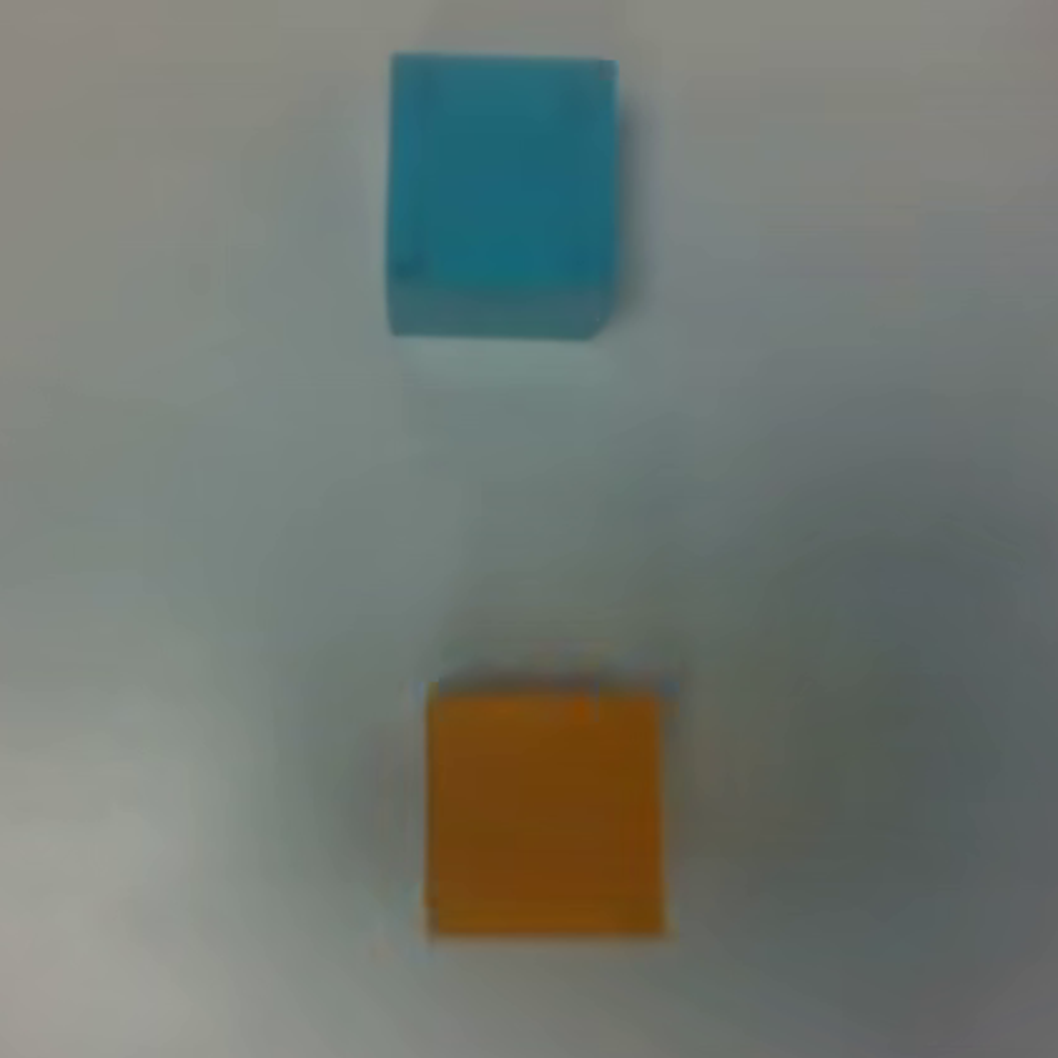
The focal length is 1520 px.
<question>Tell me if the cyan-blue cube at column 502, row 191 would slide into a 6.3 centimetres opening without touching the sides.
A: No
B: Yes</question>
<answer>B: Yes</answer>
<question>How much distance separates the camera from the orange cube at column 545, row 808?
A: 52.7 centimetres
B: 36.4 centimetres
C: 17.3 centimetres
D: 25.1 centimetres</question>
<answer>D: 25.1 centimetres</answer>
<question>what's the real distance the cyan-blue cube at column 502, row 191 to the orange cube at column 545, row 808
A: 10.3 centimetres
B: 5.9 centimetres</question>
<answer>A: 10.3 centimetres</answer>
